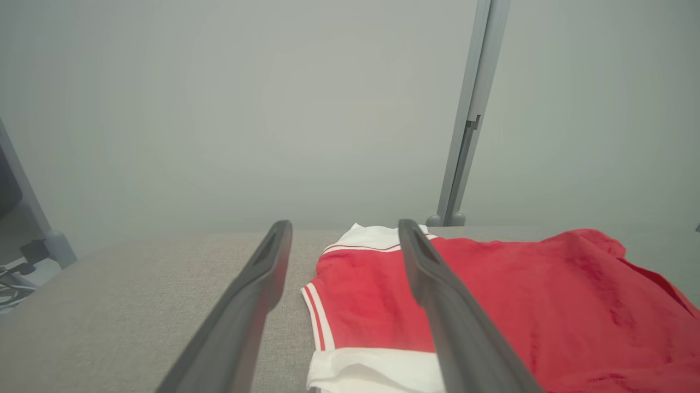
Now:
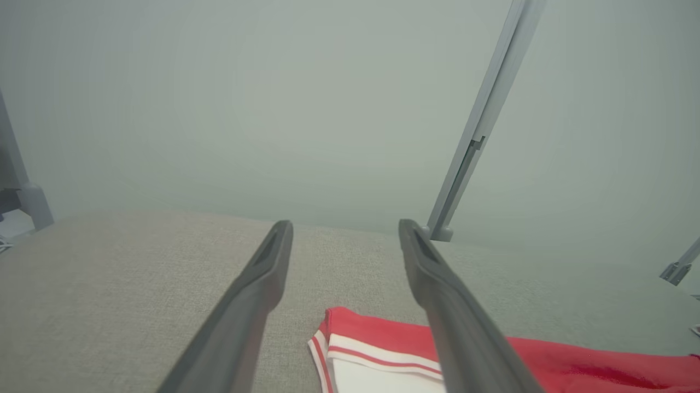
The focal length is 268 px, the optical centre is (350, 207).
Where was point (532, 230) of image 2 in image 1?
[549, 201]
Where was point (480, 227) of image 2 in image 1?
[493, 207]
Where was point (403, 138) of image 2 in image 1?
[396, 131]
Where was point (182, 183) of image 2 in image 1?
[192, 210]
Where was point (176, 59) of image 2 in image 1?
[167, 94]
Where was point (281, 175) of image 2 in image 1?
[284, 187]
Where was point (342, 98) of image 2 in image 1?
[329, 102]
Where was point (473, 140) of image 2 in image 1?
[469, 120]
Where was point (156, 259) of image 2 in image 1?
[165, 281]
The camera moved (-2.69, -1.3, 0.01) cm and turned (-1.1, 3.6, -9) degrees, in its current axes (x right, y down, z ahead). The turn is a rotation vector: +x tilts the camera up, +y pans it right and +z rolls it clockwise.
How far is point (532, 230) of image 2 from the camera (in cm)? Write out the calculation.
Match in image 1: (549, 201)
Lens distortion: small
Corrected for the turn = (549, 201) rotated by (1.1, -3.6, 9) degrees = (523, 225)
Disparity in x = 523 - 532 = -9 px, too small to triangulate
Depth ≈ 79.5 cm
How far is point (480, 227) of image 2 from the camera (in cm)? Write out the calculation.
Match in image 1: (493, 207)
Lens distortion: small
Corrected for the turn = (493, 207) rotated by (1.1, -3.6, 9) degrees = (471, 222)
Disparity in x = 471 - 480 = -9 px, too small to triangulate
Depth ≈ 77.8 cm
